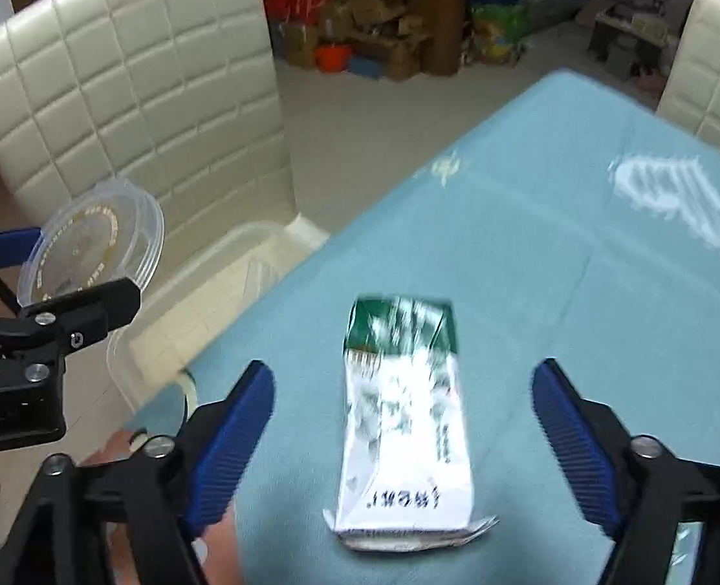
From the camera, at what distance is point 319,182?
4.790ft

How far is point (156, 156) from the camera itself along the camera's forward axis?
1.453 feet

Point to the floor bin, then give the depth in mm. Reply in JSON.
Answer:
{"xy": [190, 299], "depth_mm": 481}

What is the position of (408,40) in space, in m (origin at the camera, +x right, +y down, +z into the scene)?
(0.224, -1.305, 1.764)

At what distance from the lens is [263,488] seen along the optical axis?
0.17 m

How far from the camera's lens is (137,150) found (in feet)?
1.37

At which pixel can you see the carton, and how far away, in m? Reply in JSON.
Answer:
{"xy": [407, 422], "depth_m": 0.145}

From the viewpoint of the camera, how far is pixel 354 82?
6.431ft

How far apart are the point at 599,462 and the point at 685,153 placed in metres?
0.44

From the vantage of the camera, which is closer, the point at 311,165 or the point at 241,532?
the point at 241,532

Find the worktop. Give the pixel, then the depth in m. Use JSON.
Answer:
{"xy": [630, 306], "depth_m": 0.213}

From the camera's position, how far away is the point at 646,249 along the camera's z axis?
0.24m

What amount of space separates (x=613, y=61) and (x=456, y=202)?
2970mm

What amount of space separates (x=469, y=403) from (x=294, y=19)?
2.43 metres

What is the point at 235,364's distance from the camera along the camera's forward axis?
20.8 cm

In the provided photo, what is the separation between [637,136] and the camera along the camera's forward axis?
330 mm

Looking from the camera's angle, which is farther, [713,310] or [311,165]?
[311,165]

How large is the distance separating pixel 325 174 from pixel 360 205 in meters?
0.23

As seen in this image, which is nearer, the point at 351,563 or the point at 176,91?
the point at 351,563

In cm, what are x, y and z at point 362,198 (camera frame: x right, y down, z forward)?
(0.7, -33.5, 139.6)
